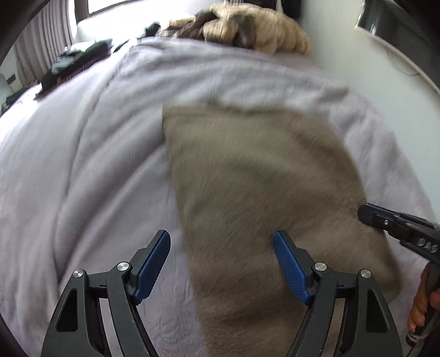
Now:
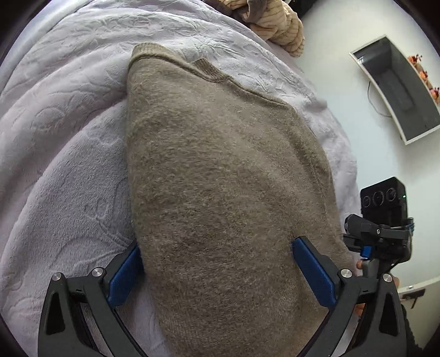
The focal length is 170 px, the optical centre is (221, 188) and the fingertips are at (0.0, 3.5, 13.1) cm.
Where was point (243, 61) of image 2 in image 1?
[247, 85]
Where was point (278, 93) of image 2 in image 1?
[287, 99]
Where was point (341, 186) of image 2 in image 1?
[377, 162]
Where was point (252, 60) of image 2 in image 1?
[255, 81]
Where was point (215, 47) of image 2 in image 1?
[220, 84]
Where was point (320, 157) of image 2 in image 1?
[325, 140]
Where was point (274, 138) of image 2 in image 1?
[273, 139]
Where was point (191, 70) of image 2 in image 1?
[202, 114]
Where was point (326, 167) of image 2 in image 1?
[334, 146]
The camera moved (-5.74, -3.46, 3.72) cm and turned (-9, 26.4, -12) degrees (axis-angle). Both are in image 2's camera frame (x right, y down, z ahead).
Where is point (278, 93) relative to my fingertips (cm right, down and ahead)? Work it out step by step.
Match in image 1: (287, 99)
Lens distortion: too large to triangulate
Depth by eye ≈ 22.4 cm
Right of the camera ≈ 8.8 cm
Down from the camera ≈ -14.6 cm
Offset = (right, down, depth) - fingertips = (8.8, -14.6, 22.4) - (0.0, 3.5, 13.1) = (8.8, -18.1, 9.3) cm
Between the fingers? no
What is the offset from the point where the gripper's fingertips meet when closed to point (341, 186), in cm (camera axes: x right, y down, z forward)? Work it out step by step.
Match in image 1: (377, 162)
Lens distortion: too large to triangulate
Depth by eye ≈ 25.9 cm
Right of the camera ≈ 22.3 cm
Down from the camera ≈ -0.3 cm
Offset = (right, down, depth) - fingertips = (22.3, -0.3, 25.9) - (0.0, 3.5, 13.1) = (22.3, -3.8, 12.8) cm
Between the fingers? no
